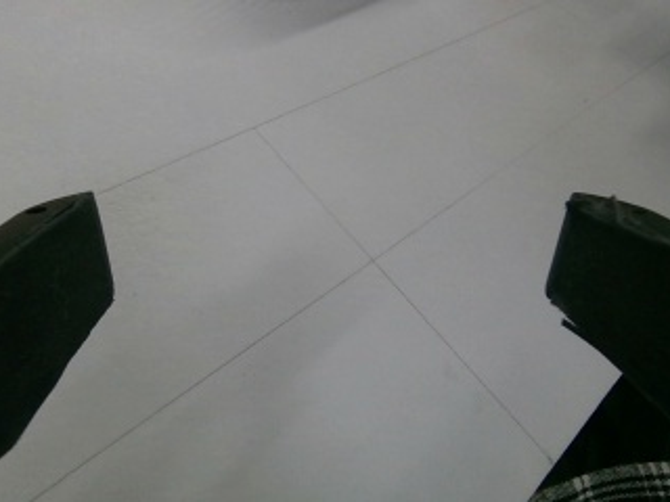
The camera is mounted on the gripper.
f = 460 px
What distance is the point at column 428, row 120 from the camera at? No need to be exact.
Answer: 11 inches.
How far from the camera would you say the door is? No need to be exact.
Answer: I can't find the door in this picture.
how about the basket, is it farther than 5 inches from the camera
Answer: I don't see the basket anywhere in the frame.
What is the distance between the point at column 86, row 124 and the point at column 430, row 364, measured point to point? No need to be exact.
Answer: 7 inches.
